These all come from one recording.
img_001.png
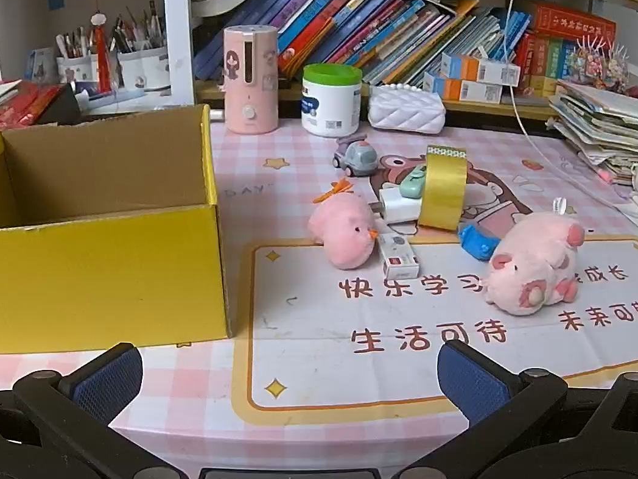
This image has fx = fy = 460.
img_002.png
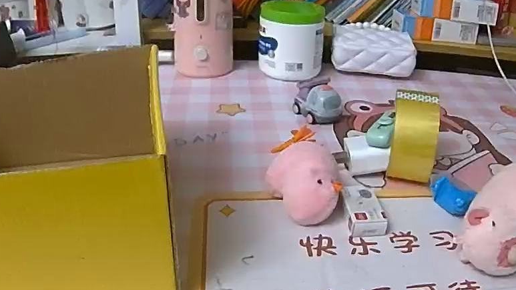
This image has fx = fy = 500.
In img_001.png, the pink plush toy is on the right.
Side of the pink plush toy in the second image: right.
